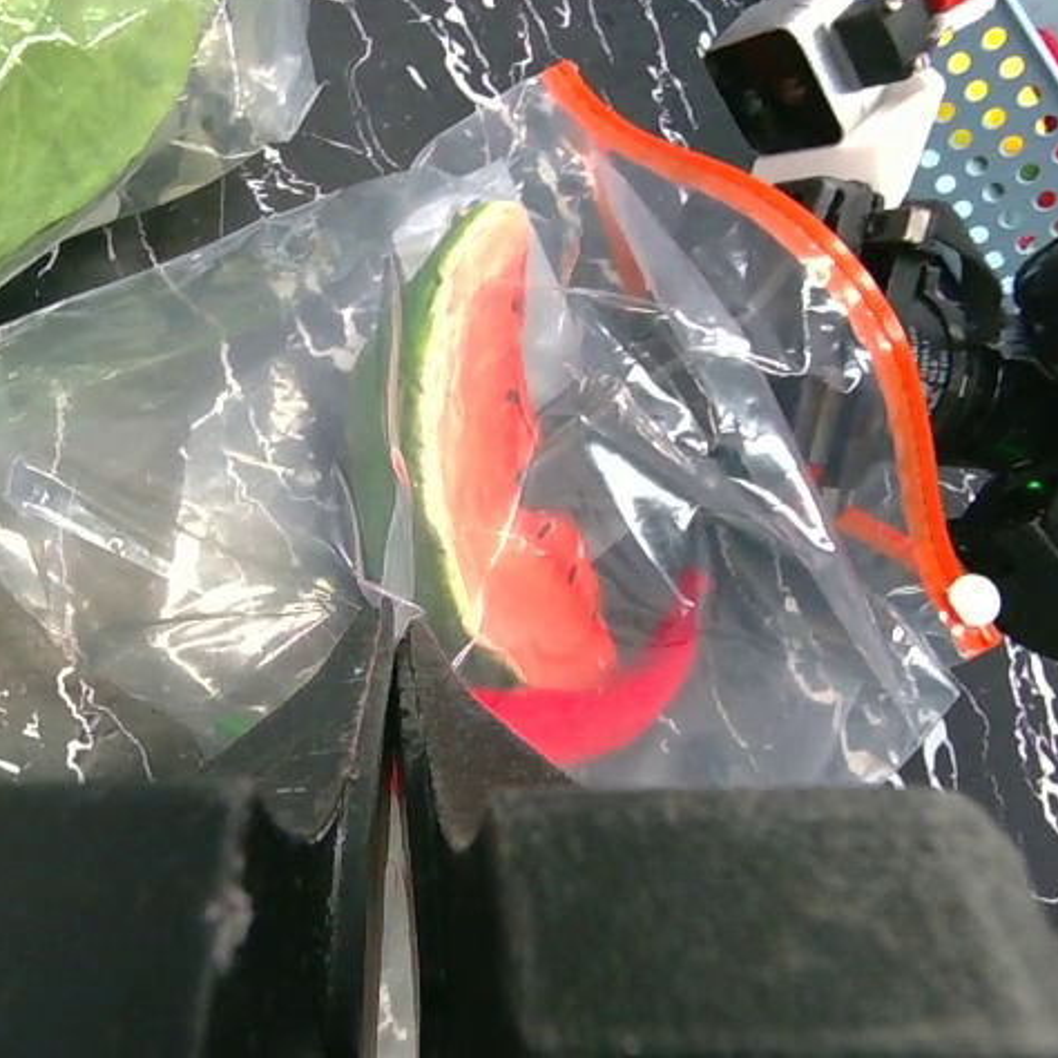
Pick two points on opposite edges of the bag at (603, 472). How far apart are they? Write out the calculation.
Real size ≈ 22.2 cm
Edges: (124, 685), (904, 340)
Size in the image = √((904 − 124)² + (685 − 340)²) = 853 px
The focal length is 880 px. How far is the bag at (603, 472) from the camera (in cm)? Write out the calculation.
Depth = focal length × real size / size in the image = 880 × 22.2 / 853 = 22.9 cm
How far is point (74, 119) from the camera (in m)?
0.18
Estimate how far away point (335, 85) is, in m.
0.30
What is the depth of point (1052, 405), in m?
0.28
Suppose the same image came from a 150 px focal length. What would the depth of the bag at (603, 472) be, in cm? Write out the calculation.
Depth = focal length × real size / size in the image = 150 × 22.2 / 853 = 3.9 cm
